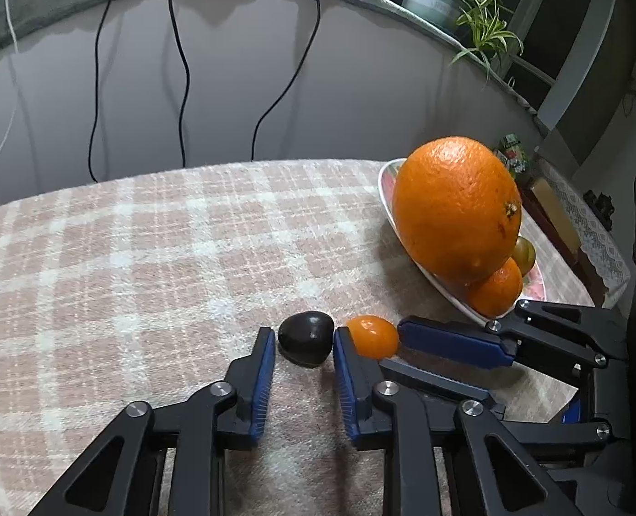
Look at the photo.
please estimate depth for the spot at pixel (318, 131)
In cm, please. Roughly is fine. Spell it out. forty-three centimetres
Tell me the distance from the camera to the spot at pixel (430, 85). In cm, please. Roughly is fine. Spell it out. forty-three centimetres
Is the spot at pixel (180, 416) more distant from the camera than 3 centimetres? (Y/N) Y
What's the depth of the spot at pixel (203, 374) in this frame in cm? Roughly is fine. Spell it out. eleven centimetres
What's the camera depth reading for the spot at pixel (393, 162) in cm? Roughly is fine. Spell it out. twenty-two centimetres
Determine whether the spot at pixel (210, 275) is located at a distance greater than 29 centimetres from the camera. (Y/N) N
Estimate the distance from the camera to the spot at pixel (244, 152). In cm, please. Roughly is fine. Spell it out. forty centimetres
